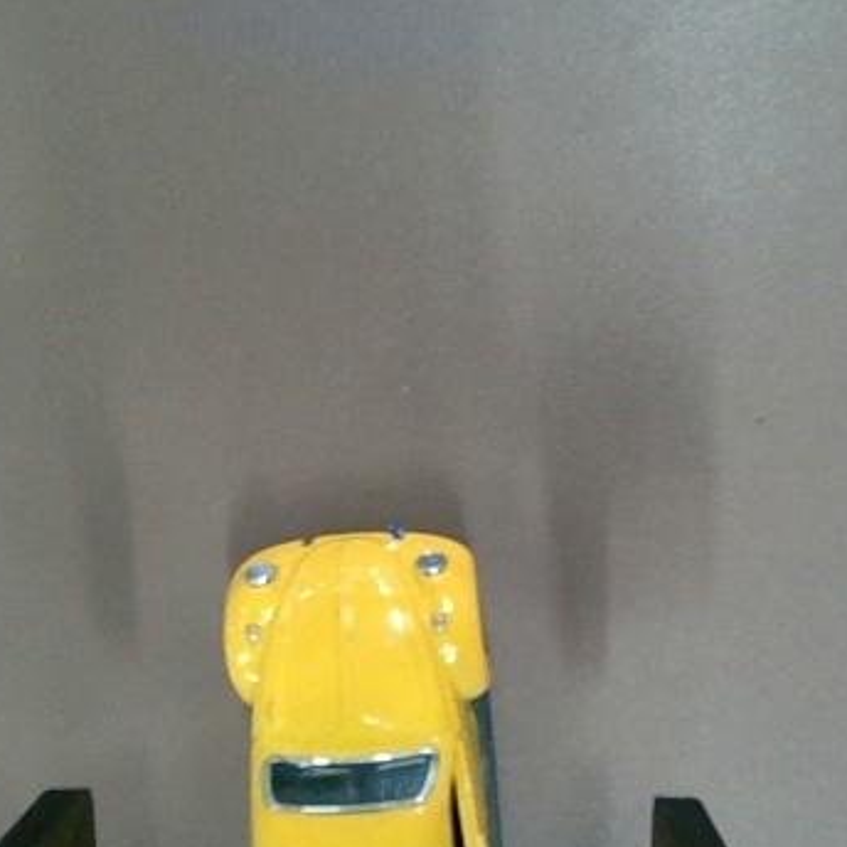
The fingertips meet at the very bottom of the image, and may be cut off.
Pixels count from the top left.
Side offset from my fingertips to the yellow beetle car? 5 millimeters left
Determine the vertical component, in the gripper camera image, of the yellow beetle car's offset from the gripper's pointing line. 30 millimeters up
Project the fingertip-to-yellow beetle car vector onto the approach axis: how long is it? 9 millimeters
